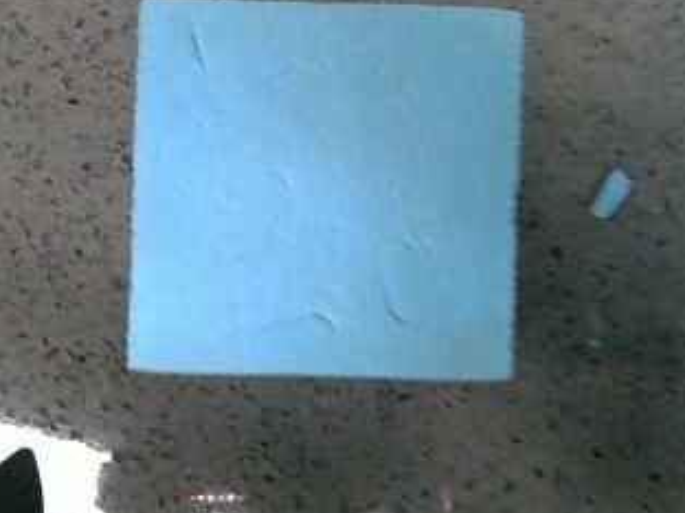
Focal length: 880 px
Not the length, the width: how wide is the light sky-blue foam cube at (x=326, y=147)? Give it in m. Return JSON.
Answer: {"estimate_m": 0.057}
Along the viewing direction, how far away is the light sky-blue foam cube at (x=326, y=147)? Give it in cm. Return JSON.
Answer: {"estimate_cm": 13.3}
